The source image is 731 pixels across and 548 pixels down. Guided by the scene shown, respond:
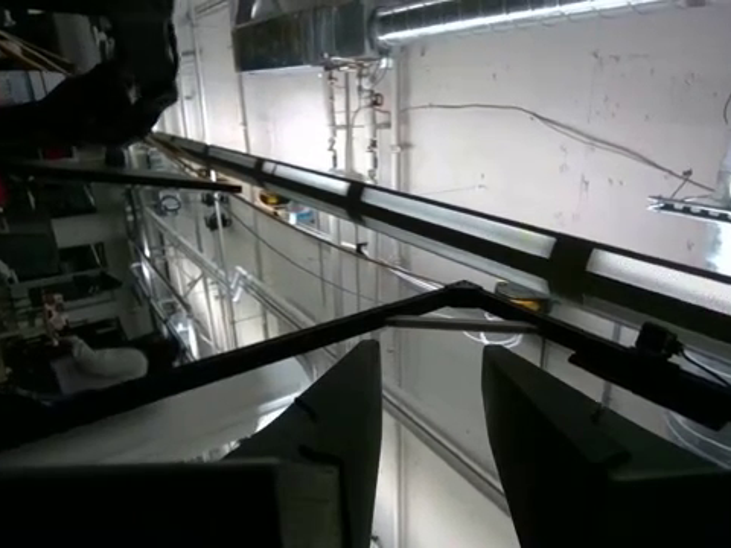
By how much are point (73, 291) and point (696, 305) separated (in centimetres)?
564.3

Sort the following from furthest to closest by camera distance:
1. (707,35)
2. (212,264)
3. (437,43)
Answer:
(212,264)
(437,43)
(707,35)

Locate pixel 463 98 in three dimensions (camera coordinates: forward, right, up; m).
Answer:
(2.771, 0.558, 0.996)

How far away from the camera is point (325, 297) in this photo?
12.980 ft

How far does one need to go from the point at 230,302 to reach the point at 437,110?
124.15 inches

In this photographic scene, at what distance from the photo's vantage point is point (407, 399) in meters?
3.83

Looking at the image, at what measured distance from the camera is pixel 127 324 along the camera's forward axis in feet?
18.49

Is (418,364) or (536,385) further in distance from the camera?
(418,364)

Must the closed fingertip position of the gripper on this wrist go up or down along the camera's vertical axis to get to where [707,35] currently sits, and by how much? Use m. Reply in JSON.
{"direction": "up", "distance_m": 0.896}

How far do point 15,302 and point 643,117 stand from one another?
17.986 feet

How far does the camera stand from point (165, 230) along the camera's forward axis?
5.87 metres

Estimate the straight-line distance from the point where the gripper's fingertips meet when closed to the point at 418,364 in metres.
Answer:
3.60

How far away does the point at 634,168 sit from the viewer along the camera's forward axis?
79.83 inches

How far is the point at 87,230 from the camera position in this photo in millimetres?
5354

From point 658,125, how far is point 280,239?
3.16 m

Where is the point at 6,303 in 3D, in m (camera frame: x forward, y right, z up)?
(4.874, -3.430, -0.286)

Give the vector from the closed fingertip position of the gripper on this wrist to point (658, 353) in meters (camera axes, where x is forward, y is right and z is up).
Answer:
(0.633, 0.442, -0.105)

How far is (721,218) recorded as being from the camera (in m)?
1.38

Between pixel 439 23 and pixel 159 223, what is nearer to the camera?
pixel 439 23

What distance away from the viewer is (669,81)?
1864mm

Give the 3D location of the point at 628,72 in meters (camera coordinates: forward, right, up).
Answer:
(1.989, 1.095, 0.841)

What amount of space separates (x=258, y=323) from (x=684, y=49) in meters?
4.33

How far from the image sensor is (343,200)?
2.46m

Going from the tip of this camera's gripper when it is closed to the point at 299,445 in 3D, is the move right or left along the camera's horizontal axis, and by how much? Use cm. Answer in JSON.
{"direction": "left", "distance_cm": 2.5}

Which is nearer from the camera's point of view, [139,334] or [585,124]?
[585,124]

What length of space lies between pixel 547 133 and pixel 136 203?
15.869 ft

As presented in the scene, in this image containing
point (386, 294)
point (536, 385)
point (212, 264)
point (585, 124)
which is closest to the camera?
point (536, 385)
